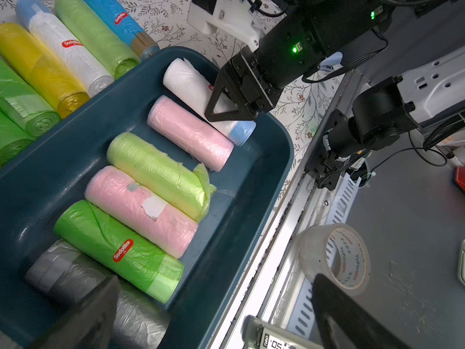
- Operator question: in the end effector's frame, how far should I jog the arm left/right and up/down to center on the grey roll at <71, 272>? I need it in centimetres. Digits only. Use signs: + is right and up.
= -14.4, -8.4
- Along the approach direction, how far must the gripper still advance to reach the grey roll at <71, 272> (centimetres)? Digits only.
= 7.2
